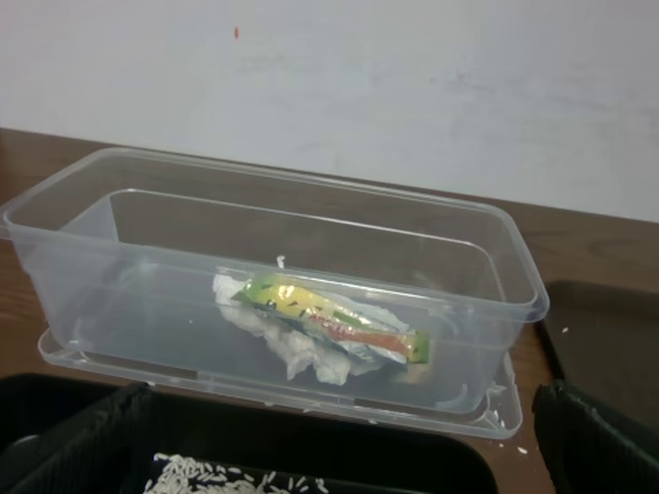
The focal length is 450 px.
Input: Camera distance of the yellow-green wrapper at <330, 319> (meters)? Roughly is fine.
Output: I'd say 0.28 m.
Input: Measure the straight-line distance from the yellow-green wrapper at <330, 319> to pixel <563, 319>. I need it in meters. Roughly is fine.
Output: Around 0.24 m, point to point.
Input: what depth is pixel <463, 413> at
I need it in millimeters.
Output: Close to 296 mm.
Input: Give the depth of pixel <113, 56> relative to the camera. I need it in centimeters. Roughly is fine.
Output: Somewhere near 58 cm.
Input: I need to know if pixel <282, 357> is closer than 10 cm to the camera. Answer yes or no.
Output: no
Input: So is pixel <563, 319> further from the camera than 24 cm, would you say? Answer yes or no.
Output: yes
